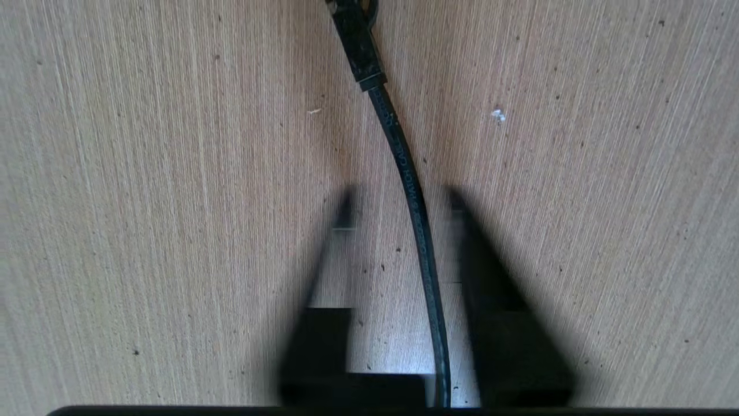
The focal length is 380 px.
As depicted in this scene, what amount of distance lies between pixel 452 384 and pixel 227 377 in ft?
0.299

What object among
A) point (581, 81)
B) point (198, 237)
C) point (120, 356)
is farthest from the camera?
point (120, 356)

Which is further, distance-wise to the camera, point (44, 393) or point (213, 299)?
point (44, 393)

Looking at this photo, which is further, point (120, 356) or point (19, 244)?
point (120, 356)

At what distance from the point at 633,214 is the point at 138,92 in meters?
0.155

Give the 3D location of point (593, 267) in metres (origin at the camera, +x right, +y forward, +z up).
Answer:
(0.077, 0.128, -0.017)

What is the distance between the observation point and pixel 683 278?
13.0cm

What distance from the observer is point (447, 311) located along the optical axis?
13.7 cm

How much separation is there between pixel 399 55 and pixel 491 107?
3.0 cm

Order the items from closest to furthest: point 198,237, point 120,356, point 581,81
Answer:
1. point 581,81
2. point 198,237
3. point 120,356

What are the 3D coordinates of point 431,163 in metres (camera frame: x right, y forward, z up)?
(0.019, 0.114, 0.016)

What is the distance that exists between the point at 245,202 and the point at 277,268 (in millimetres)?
26

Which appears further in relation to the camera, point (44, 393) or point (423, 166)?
point (44, 393)

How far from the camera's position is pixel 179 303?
0.137 metres

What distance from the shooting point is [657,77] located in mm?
102

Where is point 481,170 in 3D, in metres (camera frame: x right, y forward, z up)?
(0.034, 0.114, 0.014)

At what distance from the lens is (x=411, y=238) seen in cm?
12.5

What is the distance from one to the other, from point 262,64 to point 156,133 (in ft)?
0.127

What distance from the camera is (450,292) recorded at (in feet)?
0.439

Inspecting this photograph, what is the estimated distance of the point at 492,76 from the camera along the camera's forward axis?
0.339 ft

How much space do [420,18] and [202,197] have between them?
0.084m

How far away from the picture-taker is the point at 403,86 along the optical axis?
0.105 metres

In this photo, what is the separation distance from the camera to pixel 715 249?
0.125 metres
